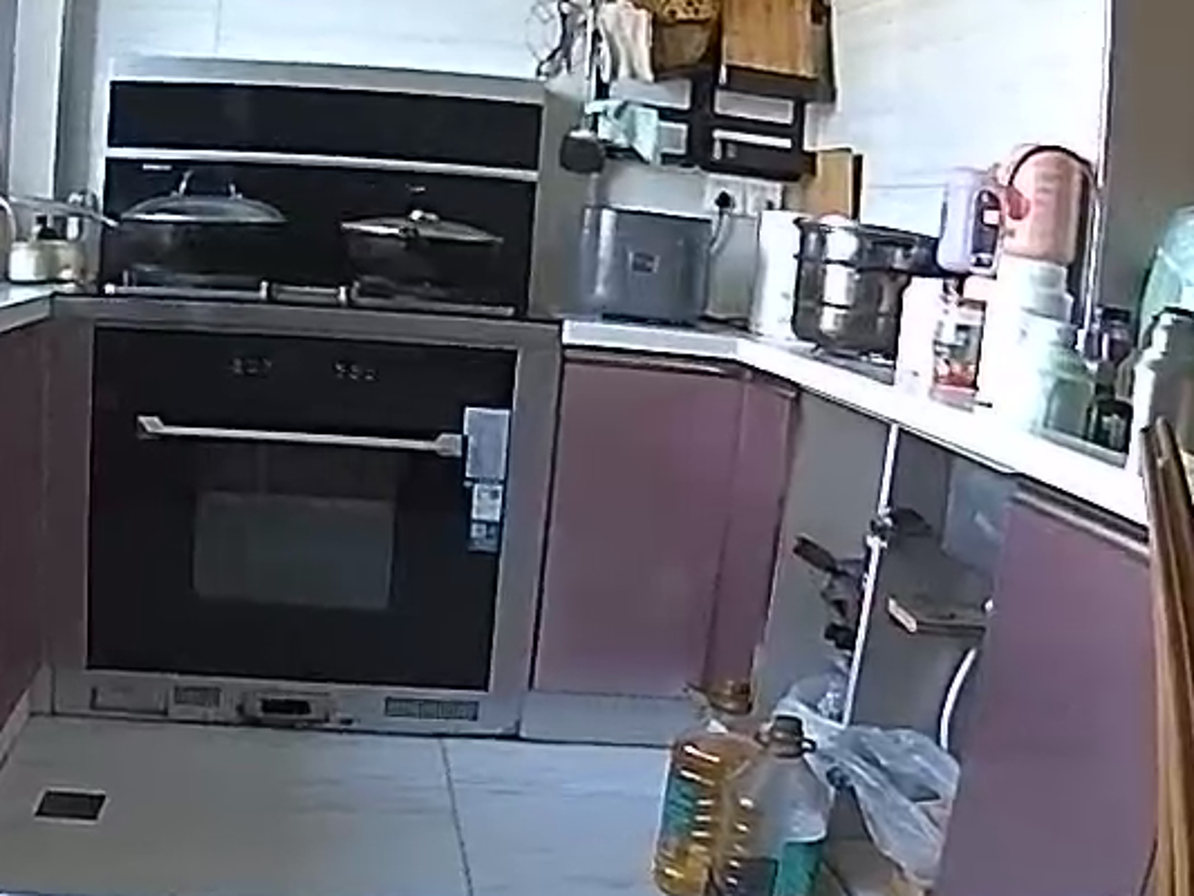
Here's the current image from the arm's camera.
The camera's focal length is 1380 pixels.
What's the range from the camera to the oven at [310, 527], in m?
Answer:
It's 2.488 m away.
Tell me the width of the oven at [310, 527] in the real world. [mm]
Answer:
Just about 824 mm.
